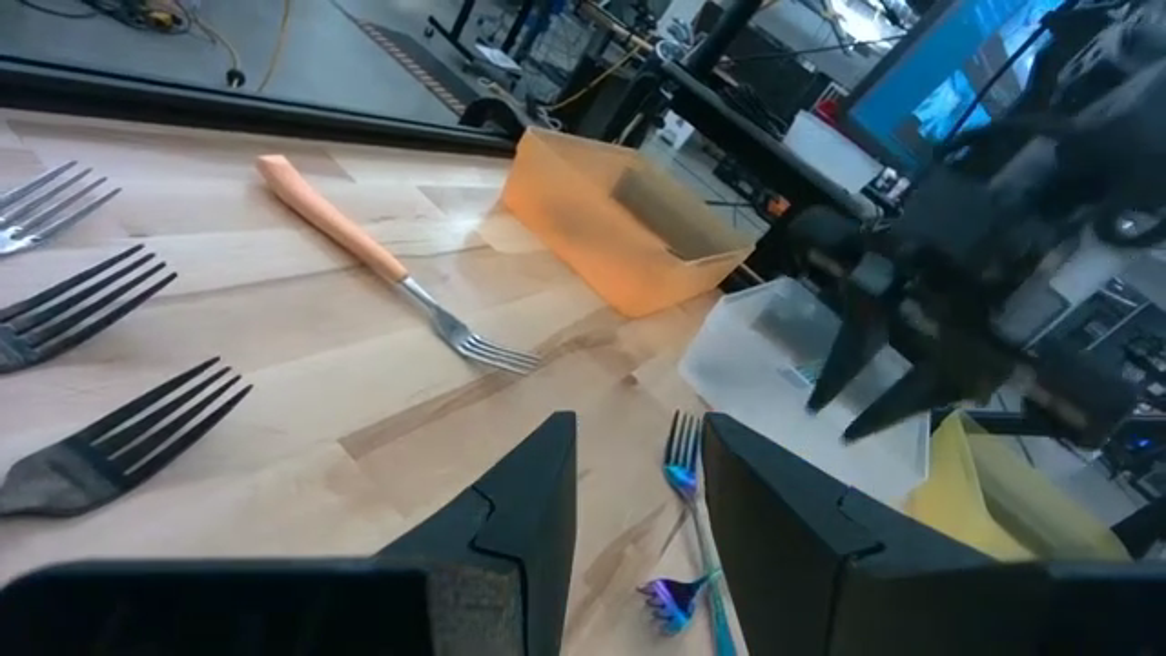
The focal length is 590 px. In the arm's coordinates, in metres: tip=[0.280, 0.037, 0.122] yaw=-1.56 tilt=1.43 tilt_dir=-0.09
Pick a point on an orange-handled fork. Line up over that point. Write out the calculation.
Orange-handled fork: at (288, 184)
Where the gripper would land: below the picture
Offset right in the picture ≈ -0.139 m
Offset up in the picture ≈ 0.249 m
Picture right, in the arm's axes = (cos(yaw), sin(yaw)) = (cos(-1.56), sin(-1.56)) = (0.011, -1.000)
Picture up, in the arm's axes = (-sin(yaw), cos(yaw)) = (1.000, 0.011)
Move = offset right × picture right + offset up × picture up = -0.139 × (0.011, -1.000) + 0.249 × (1.000, 0.011) = (0.247, 0.142) m
New position = tip + move = (0.280, 0.037) + (0.247, 0.142) = (0.527, 0.179) m
Distance to move = √(0.247² + 0.142²) = 0.285 m
Lined up before moving (within 0.02 m)? 0.285 ≥ 0.02, so no
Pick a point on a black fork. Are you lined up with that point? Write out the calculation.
Black fork: at (55, 319)
Where the gripper would land: below the picture
Offset right in the picture ≈ -0.149 m
Offset up in the picture ≈ 0.094 m
Picture right, in the arm's axes = (cos(yaw), sin(yaw)) = (cos(-1.56), sin(-1.56)) = (0.011, -1.000)
Picture up, in the arm's axes = (-sin(yaw), cos(yaw)) = (1.000, 0.011)
Move = offset right × picture right + offset up × picture up = -0.149 × (0.011, -1.000) + 0.094 × (1.000, 0.011) = (0.092, 0.150) m
New position = tip + move = (0.280, 0.037) + (0.092, 0.150) = (0.372, 0.187) m
Distance to move = √(0.092² + 0.150²) = 0.176 m
Lined up (within 0.02 m)? 0.176 ≥ 0.02, so no
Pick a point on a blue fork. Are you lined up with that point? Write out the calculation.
Blue fork: at (669, 593)
Where the gripper would land: below the picture
Offset right in the picture ≈ 0.117 m
Offset up in the picture ≈ 0.091 m
Picture right, in the arm's axes = (cos(yaw), sin(yaw)) = (cos(-1.56), sin(-1.56)) = (0.011, -1.000)
Picture up, in the arm's axes = (-sin(yaw), cos(yaw)) = (1.000, 0.011)
Move = offset right × picture right + offset up × picture up = 0.117 × (0.011, -1.000) + 0.091 × (1.000, 0.011) = (0.092, -0.116) m
New position = tip + move = (0.280, 0.037) + (0.092, -0.116) = (0.372, -0.079) m
Distance to move = √(0.092² + (-0.116)²) = 0.148 m
Lined up (within 0.02 m)? 0.148 ≥ 0.02, so no
